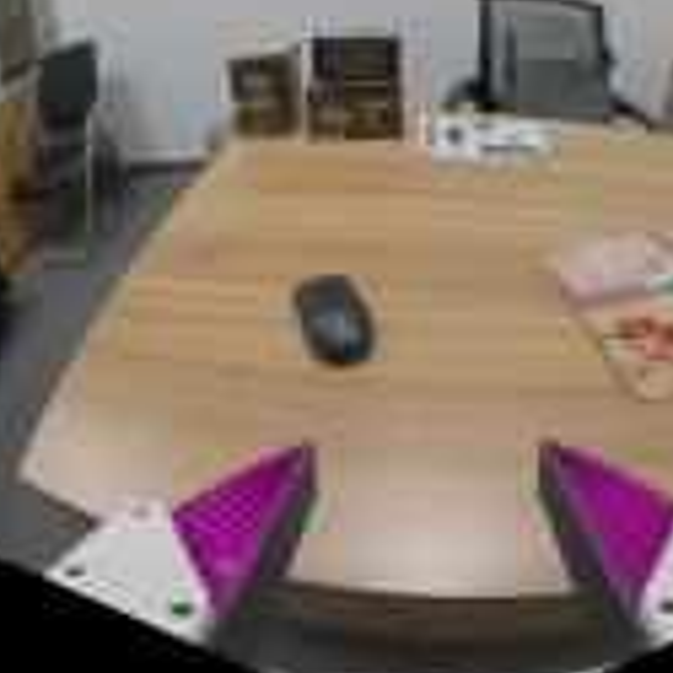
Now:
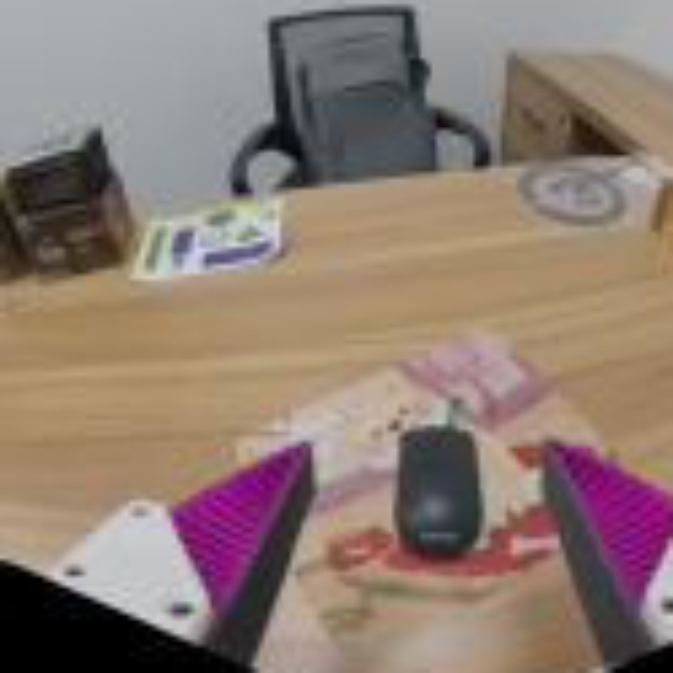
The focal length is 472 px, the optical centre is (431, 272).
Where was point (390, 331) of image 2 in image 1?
[635, 215]
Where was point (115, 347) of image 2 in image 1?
[414, 189]
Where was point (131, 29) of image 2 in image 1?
out of view
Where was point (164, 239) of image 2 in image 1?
[436, 130]
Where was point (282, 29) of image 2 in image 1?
[491, 0]
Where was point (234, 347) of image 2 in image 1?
[523, 203]
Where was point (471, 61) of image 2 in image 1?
[636, 62]
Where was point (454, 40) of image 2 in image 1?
[625, 40]
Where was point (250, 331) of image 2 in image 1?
[533, 196]
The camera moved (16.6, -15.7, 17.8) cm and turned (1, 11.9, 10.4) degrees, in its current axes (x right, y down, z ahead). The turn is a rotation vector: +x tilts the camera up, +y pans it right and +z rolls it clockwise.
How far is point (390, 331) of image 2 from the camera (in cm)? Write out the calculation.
Match in image 1: (635, 215)
Lens distortion: too large to triangulate
Depth: about 44.6 cm
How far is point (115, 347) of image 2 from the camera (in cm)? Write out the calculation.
Match in image 1: (414, 189)
Lens distortion: too large to triangulate
Depth: about 40.7 cm
